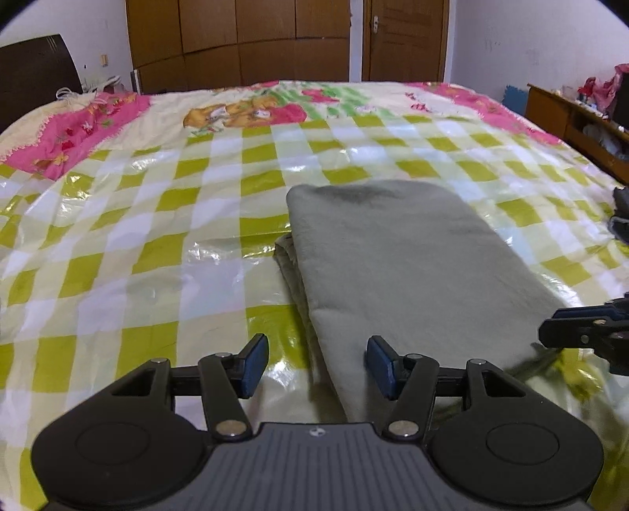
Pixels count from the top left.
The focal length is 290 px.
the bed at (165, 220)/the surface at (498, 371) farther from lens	the bed at (165, 220)
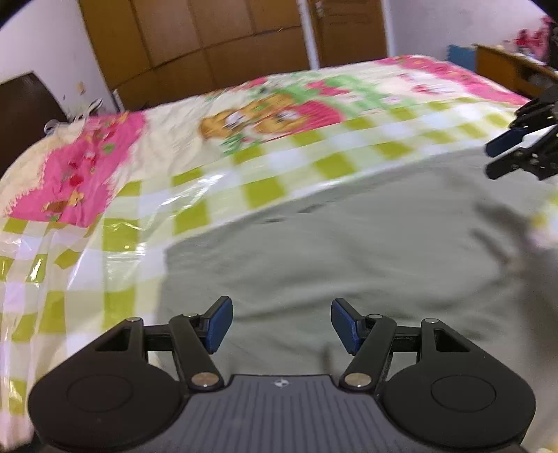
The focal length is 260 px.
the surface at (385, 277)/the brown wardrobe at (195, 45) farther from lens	the brown wardrobe at (195, 45)
